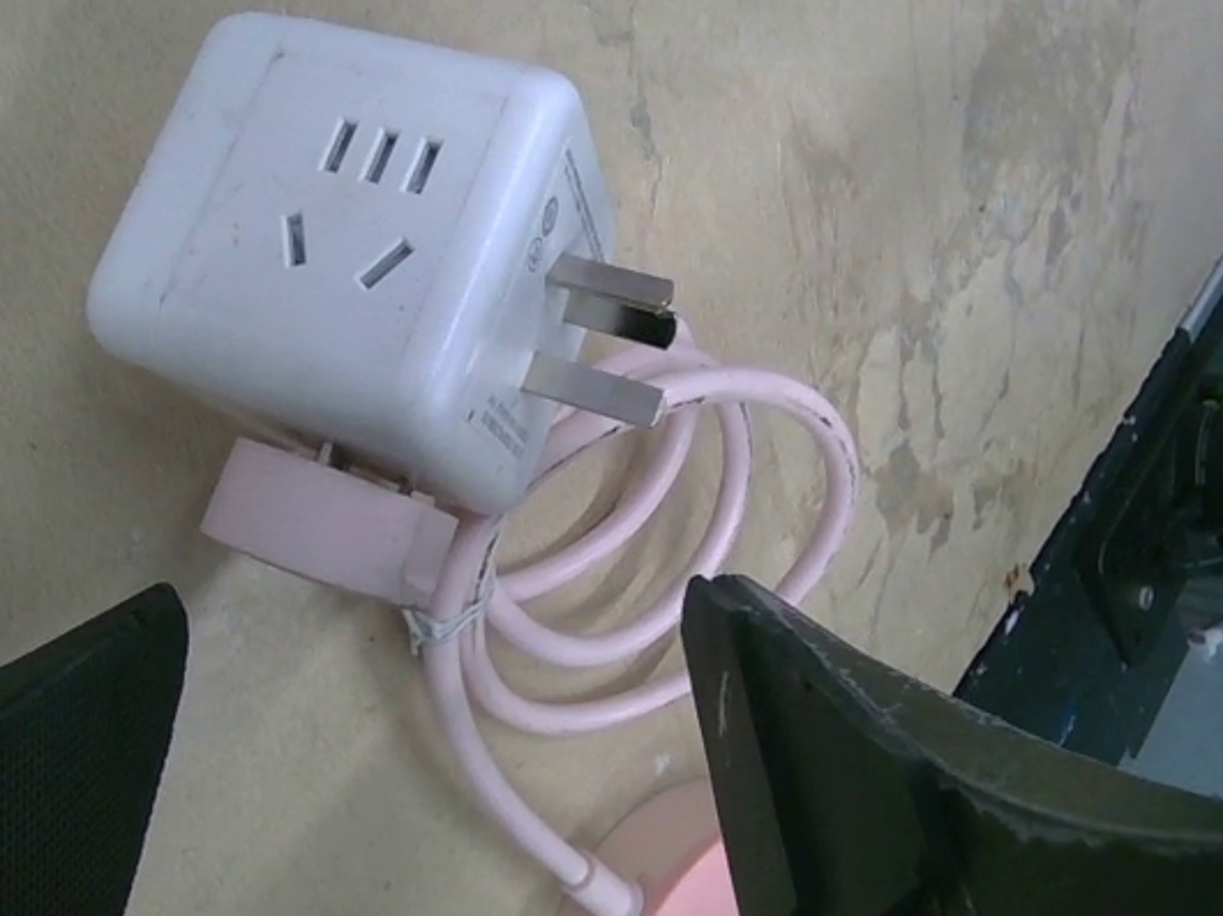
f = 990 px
Jaw opening for the plug, in meters?
0.067
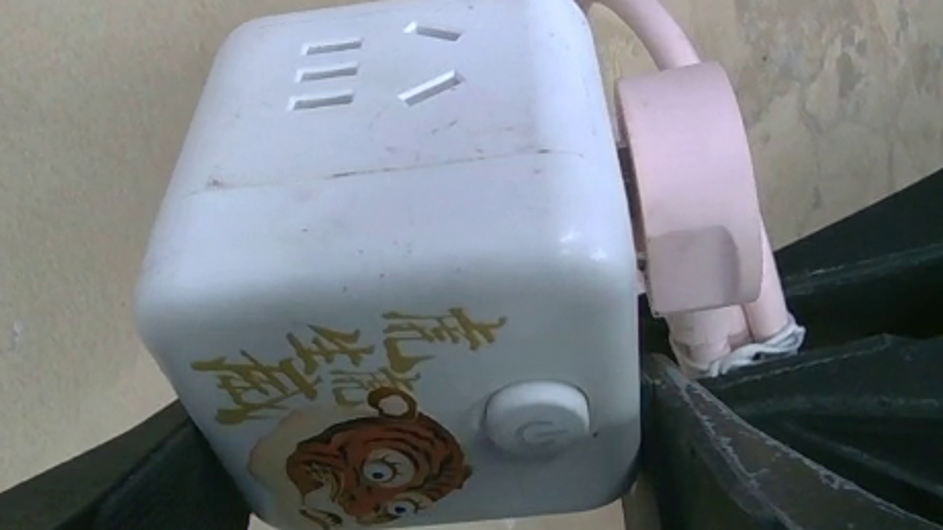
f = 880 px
Jaw opening for the white cube socket, in meters?
0.053
